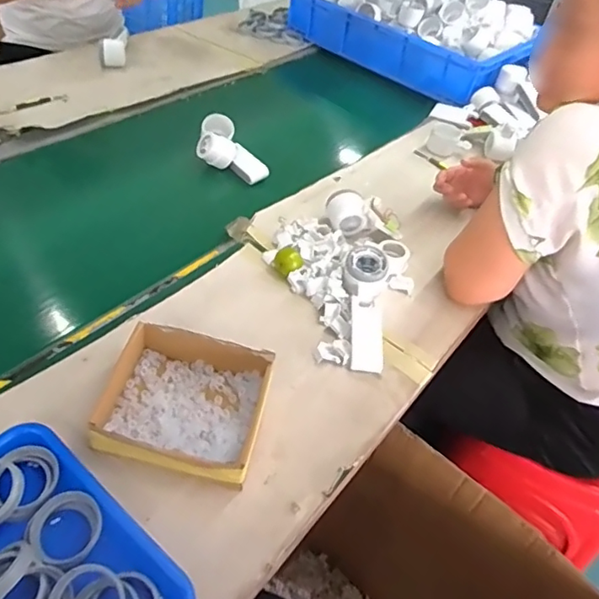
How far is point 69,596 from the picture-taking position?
462 millimetres

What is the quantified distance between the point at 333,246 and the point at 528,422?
1.433 ft

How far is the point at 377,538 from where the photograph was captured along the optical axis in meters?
1.276

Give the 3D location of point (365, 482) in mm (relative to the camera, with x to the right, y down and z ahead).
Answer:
(149, 417, 1305)

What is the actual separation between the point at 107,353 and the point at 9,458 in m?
0.159

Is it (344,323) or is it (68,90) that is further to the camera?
(68,90)

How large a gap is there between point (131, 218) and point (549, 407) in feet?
2.736

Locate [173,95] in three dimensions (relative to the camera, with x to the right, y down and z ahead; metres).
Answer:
(-0.283, -0.457, 1.157)

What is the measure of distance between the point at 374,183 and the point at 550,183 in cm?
39.3

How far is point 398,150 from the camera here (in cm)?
110.4

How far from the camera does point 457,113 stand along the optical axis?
127.8cm

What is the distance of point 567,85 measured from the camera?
0.697 m

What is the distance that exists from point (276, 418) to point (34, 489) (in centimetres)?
25.7

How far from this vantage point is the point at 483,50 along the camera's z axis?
1360 mm

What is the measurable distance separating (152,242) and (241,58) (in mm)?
559

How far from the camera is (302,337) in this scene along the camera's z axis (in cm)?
71.5

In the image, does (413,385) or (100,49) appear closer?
(413,385)

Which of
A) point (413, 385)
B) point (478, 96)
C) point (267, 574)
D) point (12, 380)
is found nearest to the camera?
point (267, 574)

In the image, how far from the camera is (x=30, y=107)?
1030mm

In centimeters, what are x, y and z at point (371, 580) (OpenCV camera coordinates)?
(15.7, 61.5, 126.9)

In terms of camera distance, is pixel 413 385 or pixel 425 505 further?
pixel 425 505

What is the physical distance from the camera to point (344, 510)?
1.309 meters

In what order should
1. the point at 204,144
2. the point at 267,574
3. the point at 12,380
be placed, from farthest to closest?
the point at 204,144
the point at 12,380
the point at 267,574
